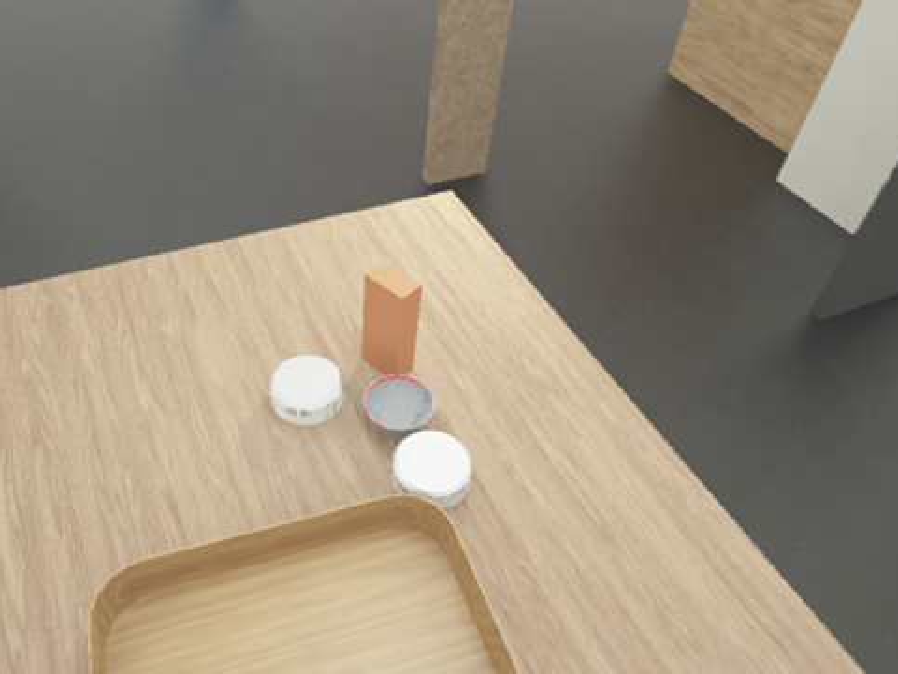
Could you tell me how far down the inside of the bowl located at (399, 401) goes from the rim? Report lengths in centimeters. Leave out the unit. 3.0
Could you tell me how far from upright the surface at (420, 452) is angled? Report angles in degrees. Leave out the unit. 90
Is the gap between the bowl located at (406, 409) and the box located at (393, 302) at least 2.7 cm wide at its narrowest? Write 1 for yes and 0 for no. 0
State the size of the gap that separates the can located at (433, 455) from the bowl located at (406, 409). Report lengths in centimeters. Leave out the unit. 0.7
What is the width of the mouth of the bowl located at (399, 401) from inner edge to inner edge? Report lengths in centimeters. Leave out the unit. 7.8
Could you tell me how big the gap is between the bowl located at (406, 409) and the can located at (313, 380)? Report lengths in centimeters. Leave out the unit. 2.8
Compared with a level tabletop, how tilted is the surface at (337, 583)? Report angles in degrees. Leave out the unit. 0
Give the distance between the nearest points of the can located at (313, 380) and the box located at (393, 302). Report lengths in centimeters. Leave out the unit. 5.0
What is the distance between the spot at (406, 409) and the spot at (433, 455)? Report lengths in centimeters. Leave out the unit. 9.8
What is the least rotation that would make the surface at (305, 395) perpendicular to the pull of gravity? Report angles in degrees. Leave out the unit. 2
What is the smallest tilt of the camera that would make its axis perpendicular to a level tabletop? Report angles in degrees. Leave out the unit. 46
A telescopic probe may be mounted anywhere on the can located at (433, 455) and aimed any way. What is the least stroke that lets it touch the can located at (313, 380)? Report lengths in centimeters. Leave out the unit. 9.4
